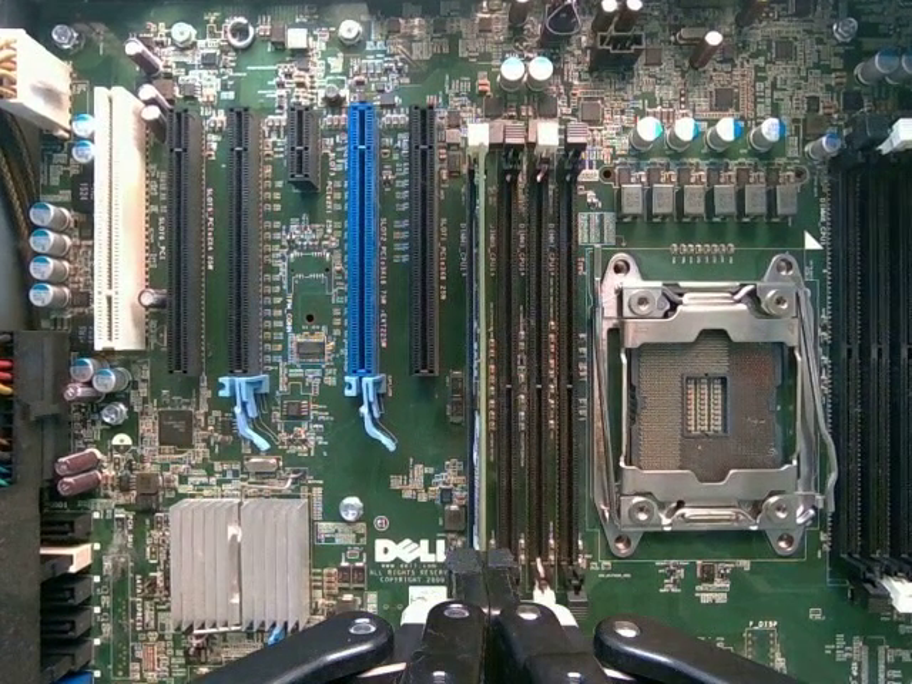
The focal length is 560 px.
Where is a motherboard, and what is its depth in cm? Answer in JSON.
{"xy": [406, 284], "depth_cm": 19.4}
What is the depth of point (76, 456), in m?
0.188
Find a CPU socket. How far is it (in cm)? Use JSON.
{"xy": [707, 423], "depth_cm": 19.1}
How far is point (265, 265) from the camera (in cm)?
19.5
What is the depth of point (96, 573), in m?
0.195
